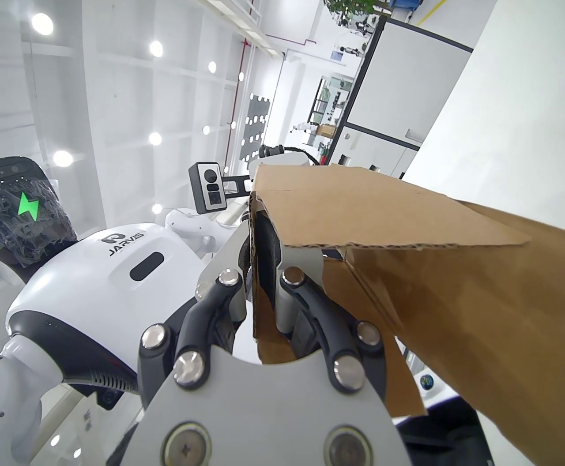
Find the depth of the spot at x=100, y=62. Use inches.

122.3

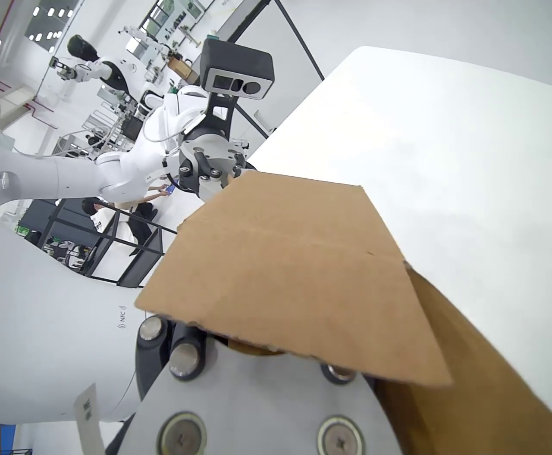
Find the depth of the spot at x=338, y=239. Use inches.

3.1

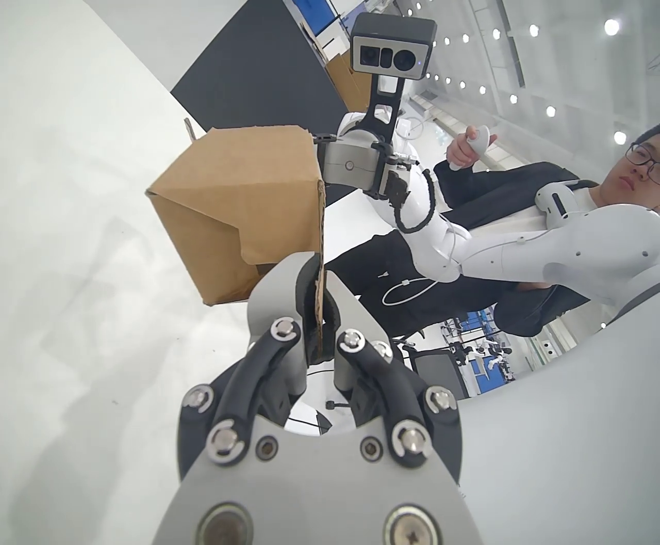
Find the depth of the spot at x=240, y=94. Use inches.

34.3

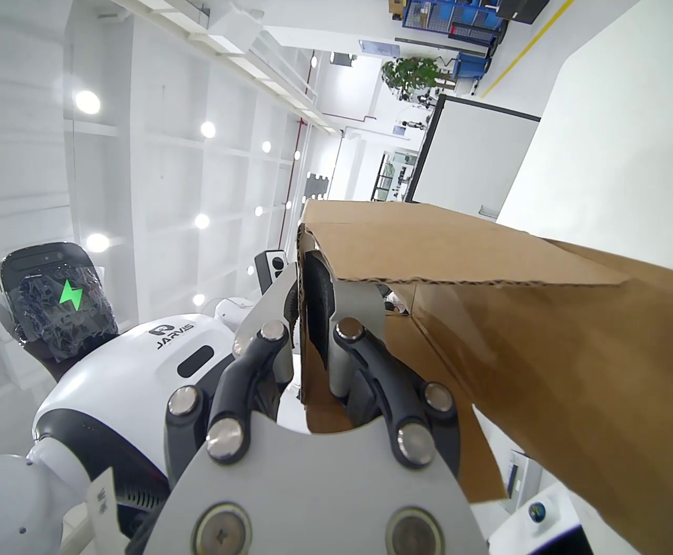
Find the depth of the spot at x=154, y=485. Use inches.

11.6

